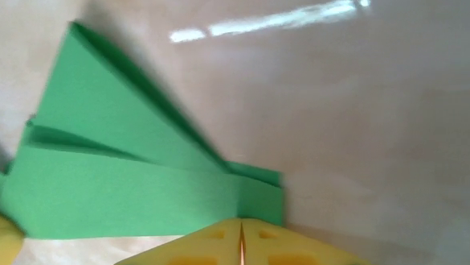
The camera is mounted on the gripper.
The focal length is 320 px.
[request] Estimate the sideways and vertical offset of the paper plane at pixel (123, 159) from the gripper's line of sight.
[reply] 3.8 cm to the left; 1.6 cm up
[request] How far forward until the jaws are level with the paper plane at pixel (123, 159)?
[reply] 1.5 cm
